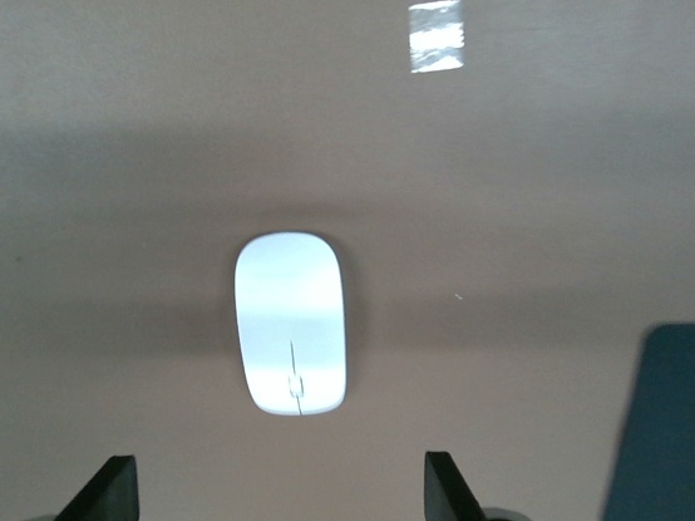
Q1. Ignore everything else; how wide is the mouse (mm)?
A1. The mouse: about 60 mm.

